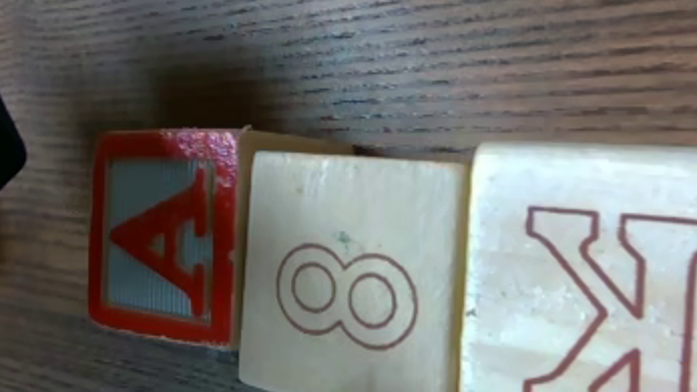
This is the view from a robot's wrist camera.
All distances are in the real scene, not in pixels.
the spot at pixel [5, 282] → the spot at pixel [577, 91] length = 14.3 cm
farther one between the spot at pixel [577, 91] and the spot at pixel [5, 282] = the spot at pixel [5, 282]
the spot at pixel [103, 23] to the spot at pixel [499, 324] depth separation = 7.6 cm
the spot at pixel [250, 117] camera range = 12.1 cm
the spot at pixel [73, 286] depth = 14.8 cm
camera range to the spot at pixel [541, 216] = 6.4 cm
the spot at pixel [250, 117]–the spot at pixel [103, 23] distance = 4.8 cm
